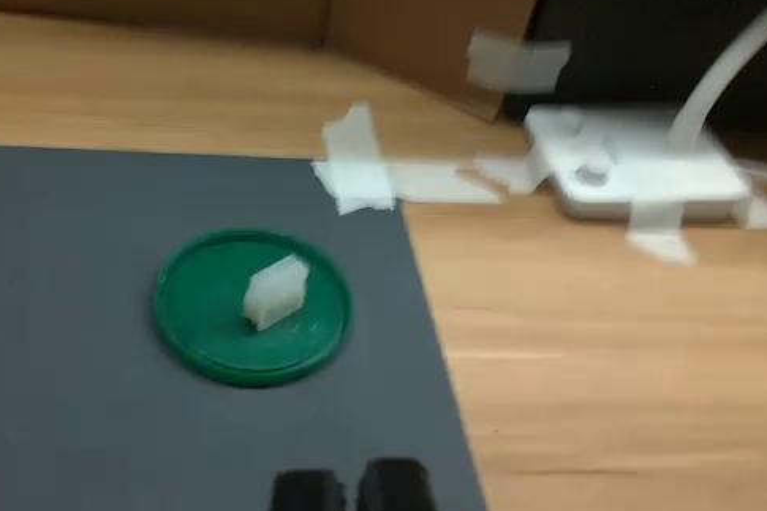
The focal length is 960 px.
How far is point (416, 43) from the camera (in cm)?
57.3
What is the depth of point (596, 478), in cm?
37.7
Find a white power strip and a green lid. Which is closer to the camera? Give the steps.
White power strip: at (633, 163), depth ≈ 52.4 cm
Green lid: at (206, 306), depth ≈ 41.2 cm
Comparison: 41.2 < 52.4
Closer: green lid
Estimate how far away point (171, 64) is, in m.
0.571
